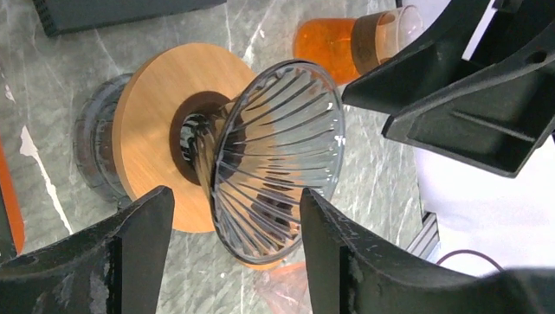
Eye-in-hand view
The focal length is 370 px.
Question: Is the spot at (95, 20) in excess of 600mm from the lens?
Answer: no

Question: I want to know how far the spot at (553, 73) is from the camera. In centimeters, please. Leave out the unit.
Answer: 20.3

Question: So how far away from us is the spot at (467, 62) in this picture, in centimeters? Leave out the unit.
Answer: 25.2

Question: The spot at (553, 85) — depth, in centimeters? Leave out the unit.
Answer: 20.4

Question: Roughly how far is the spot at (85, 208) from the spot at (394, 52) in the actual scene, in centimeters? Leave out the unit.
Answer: 32.9

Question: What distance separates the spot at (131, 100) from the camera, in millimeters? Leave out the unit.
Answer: 196

